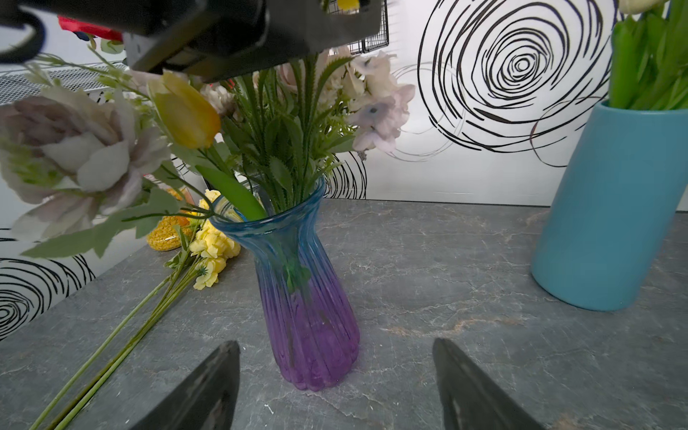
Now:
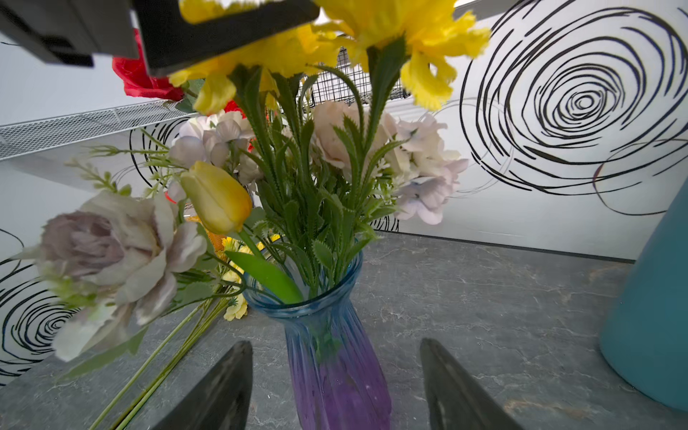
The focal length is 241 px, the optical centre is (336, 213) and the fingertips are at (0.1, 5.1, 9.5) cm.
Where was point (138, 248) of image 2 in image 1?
[98, 137]
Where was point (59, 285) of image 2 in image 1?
[16, 156]
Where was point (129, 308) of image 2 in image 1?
[94, 203]
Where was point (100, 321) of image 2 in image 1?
[62, 209]
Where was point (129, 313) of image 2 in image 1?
[93, 207]
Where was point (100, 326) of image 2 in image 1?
[62, 212]
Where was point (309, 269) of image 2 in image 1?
[273, 193]
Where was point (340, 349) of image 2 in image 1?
[310, 280]
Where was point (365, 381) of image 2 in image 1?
[336, 318]
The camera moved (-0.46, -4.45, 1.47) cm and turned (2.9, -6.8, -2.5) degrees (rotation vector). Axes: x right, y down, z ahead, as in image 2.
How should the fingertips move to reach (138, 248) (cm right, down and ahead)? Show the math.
In image 1: (98, 137)
Lens distortion: small
Corrected for the turn = (98, 137) rotated by (-2.9, 6.8, 2.5) degrees = (154, 148)
Parallax in y = 148 − 248 = -100 px
Pixels from centre = 148 − 213 = -65 px
Depth = (focal length × move down − pixels from centre × move ahead) ÷ parallax = (241 × (-4.45) − (-65) × 1.47) ÷ (-100) = (-1072.45 − (-95.55)) ÷ (-100) = -976.9 ÷ (-100) = 9.8 cm
Right of the camera = (x − centre x) × depth ÷ focal length = (138 − 336) × 9.8 ÷ 241 = -8.1 cm
Down from the camera = (y − centre y) × depth ÷ focal length = (248 − 213) × 9.8 ÷ 241 = 1.4 cm
From the fingertips = (right, down, depth) − fingertips = (-8.1, 1.4, 9.8) − (0.1, 5.1, 9.5) = (-8.2, -3.7, 0.3) cm
If I closed now, would that point be between the fingertips? no
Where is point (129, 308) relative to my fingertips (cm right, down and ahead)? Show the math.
In image 1: (94, 203)
Lens distortion: small
Corrected for the turn = (94, 203) rotated by (-2.9, 6.8, 2.5) degrees = (146, 207)
Parallax in y = 207 − 308 = -101 px
Pixels from centre = 207 − 213 = -6 px
Depth = (focal length × move down − pixels from centre × move ahead) ÷ parallax = (241 × (-4.45) − (-6) × 1.47) ÷ (-101) = (-1072.45 − (-8.82)) ÷ (-101) = -1063.63 ÷ (-101) = 10.5 cm
Right of the camera ≈ -9.0 cm
Down from the camera ≈ 3.9 cm
From the fingertips = (right, down, depth) − fingertips = (-9.0, 3.9, 10.5) − (0.1, 5.1, 9.5) = (-9.1, -1.2, 1.0) cm
If I closed now, would that point be between the fingertips? no
